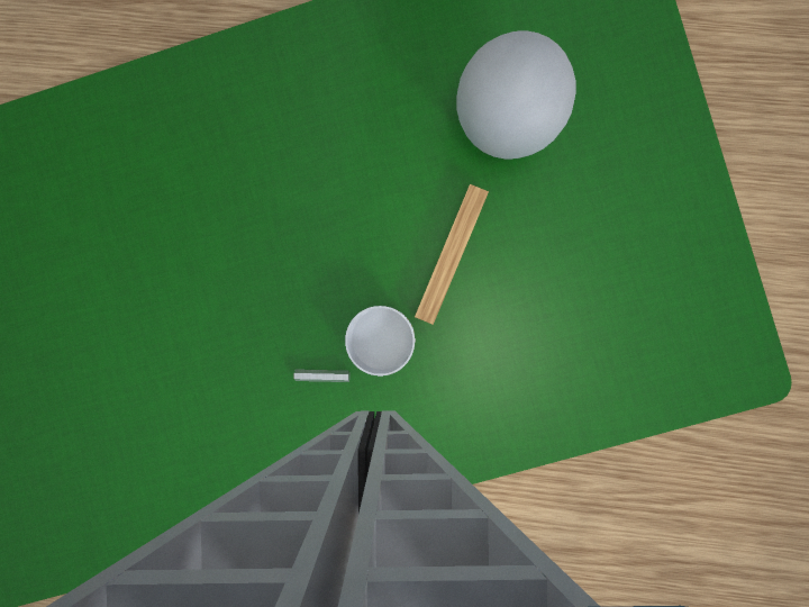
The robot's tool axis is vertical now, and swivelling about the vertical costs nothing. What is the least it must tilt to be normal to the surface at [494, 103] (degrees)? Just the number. 38
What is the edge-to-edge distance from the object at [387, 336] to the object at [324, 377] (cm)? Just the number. 1.0
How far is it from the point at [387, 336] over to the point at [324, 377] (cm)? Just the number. 5.2
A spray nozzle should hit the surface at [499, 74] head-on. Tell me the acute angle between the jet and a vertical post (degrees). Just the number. 23
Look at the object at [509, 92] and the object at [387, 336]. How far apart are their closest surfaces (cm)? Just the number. 11.5
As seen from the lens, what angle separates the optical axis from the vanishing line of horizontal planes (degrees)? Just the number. 87
